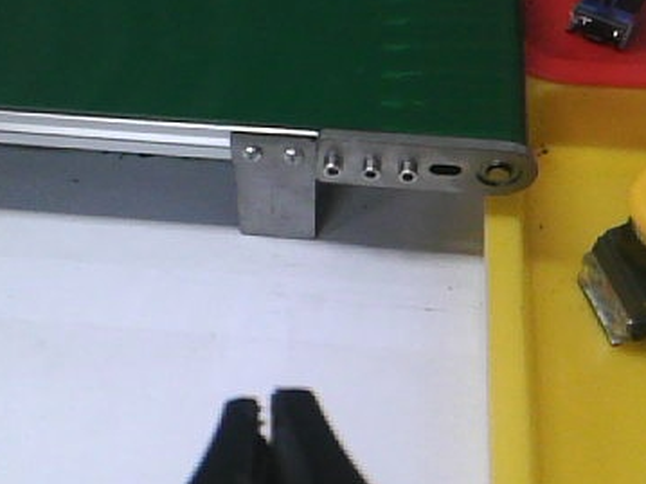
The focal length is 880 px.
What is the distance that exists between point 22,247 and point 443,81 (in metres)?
0.19

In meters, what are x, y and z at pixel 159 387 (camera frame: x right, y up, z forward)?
(-0.065, -0.058, 0.349)

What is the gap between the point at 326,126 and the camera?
1.089 ft

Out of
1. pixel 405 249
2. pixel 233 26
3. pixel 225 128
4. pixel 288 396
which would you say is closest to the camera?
pixel 288 396

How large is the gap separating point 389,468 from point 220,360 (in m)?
0.08

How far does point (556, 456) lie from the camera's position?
0.34 meters

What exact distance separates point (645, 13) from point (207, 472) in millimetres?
430

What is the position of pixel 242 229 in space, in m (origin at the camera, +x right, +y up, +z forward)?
(-0.035, 0.006, 0.385)

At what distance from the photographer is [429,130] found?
0.33 m

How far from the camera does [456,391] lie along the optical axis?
0.35 metres

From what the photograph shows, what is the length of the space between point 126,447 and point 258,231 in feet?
0.35

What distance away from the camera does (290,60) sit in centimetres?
35.0

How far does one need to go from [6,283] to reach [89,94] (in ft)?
0.31

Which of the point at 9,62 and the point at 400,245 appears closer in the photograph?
the point at 9,62

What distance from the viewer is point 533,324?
1.201ft

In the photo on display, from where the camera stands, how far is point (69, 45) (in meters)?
0.35

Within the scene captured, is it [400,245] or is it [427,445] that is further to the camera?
[400,245]

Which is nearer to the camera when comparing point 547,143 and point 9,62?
point 9,62

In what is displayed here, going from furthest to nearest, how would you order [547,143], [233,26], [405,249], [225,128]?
[547,143], [405,249], [233,26], [225,128]

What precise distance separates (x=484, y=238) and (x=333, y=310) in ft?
0.22

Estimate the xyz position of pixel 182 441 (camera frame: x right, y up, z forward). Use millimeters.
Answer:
(-54, -76, 338)

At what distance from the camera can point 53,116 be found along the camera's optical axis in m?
0.34

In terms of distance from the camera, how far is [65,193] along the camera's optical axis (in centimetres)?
40.0
